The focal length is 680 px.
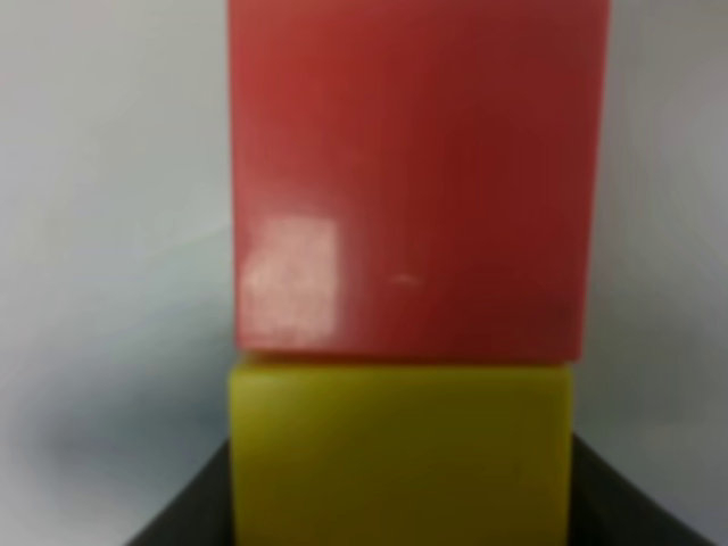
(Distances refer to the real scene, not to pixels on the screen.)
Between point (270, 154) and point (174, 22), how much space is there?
0.143 feet

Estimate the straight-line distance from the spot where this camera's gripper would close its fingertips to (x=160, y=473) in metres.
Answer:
0.042

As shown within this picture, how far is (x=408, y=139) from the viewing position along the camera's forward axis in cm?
8.5

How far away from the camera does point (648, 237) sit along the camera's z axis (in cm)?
11.5

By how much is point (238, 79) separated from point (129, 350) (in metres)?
0.060

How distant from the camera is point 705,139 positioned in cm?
11.2

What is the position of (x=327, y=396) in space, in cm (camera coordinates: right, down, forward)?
(-0.5, 1.6, 9.0)

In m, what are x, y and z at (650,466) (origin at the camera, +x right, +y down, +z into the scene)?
(0.049, 0.032, 0.118)

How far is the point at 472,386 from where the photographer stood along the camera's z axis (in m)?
0.089

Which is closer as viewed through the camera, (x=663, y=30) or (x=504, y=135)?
(x=504, y=135)

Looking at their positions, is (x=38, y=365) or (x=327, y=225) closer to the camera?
(x=327, y=225)

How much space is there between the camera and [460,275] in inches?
3.45

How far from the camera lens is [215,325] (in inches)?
4.79

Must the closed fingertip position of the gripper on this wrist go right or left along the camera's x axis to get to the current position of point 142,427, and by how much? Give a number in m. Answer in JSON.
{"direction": "left", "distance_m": 0.044}

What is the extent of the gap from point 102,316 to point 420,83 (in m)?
0.073

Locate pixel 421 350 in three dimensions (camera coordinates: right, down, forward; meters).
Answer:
(0.008, 0.010, 0.089)

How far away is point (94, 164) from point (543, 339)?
0.080 metres

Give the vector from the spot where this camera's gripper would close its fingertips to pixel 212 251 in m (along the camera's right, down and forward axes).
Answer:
(-0.031, -0.035, 0.000)

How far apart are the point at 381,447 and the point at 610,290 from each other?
0.051 meters

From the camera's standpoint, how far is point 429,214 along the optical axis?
8.7 cm

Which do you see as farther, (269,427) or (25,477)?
(25,477)

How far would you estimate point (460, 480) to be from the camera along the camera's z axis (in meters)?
0.091

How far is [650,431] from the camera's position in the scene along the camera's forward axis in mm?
116
